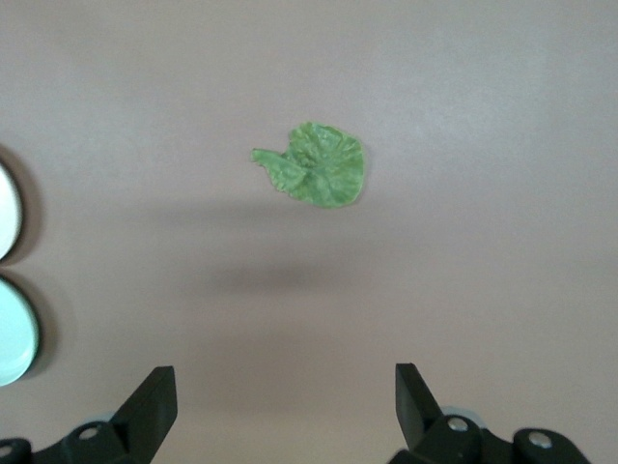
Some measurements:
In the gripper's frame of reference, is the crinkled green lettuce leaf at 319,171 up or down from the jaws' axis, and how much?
In the gripper's own frame, the vertical correction needed to align with the crinkled green lettuce leaf at 319,171 is 102 millimeters up.
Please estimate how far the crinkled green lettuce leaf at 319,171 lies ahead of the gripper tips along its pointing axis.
The remaining forward travel before the fingers are even with the crinkled green lettuce leaf at 319,171 is 334 millimeters.
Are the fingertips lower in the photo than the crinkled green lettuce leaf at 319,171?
Yes.
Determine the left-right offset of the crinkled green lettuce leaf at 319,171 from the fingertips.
The side-to-side move that centers the gripper on the crinkled green lettuce leaf at 319,171 is 24 millimeters right.
